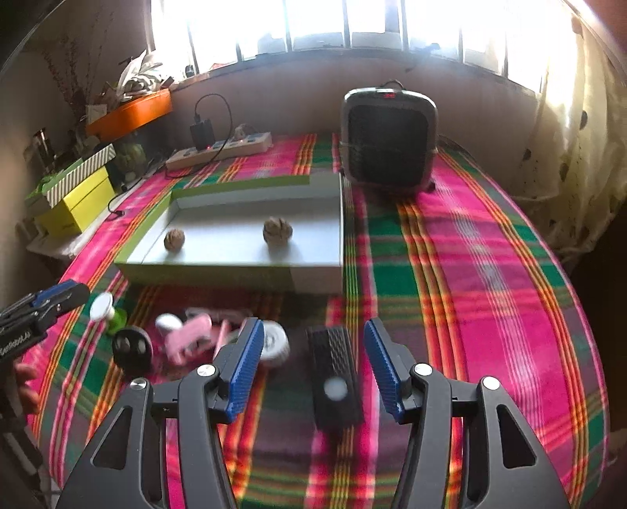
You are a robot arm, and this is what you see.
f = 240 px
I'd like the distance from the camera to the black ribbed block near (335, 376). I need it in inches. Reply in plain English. It's about 5.0 inches away.
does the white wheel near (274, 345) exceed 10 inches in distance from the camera no
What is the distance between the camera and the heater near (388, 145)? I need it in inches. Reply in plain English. Around 9.7 inches.
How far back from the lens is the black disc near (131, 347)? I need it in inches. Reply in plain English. Maybe 5.7 inches.
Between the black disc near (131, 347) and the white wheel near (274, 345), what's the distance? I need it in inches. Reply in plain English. About 4.8 inches apart.
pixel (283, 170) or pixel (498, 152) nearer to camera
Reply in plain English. I'd say pixel (283, 170).
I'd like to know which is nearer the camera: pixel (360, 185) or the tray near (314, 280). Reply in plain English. The tray near (314, 280), by the look of it.
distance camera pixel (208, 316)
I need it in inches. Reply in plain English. It's about 6.3 inches away.
